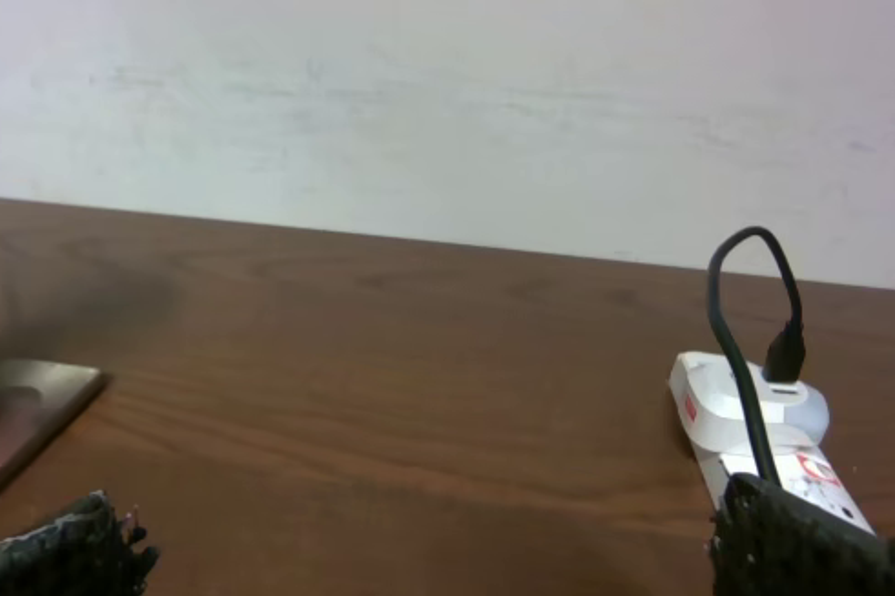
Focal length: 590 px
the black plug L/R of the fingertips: right
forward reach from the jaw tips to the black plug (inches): 8.8
